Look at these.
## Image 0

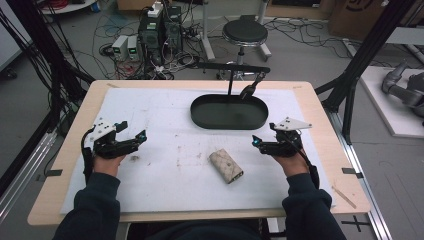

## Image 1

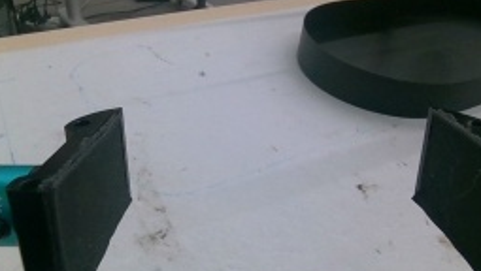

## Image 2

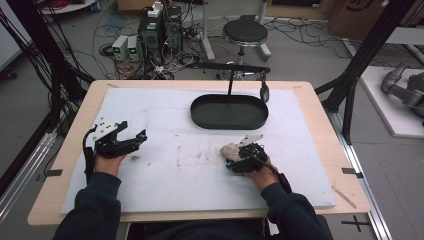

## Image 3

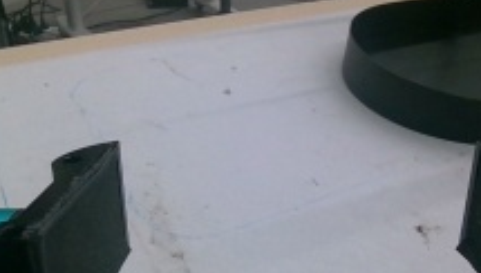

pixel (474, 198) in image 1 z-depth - 8.6 cm
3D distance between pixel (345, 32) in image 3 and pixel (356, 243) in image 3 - 27.5 cm
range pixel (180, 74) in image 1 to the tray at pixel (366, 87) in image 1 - 15.1 cm
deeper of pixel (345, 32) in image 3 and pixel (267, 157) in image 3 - pixel (345, 32) in image 3
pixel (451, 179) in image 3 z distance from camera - 27.6 cm
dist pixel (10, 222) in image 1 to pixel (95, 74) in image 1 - 28.2 cm
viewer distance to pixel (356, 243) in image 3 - 22.9 cm
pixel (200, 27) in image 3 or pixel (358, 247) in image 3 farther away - pixel (200, 27) in image 3
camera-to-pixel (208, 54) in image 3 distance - 39.9 cm
